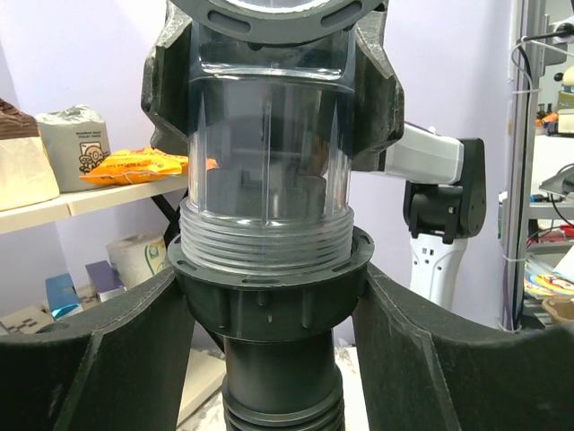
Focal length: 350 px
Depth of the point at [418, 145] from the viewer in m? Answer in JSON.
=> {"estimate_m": 0.369}
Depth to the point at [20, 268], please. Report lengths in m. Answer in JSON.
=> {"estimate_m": 0.740}
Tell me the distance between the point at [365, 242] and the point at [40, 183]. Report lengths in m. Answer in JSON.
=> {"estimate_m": 0.509}
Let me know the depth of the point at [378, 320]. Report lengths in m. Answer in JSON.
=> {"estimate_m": 0.098}
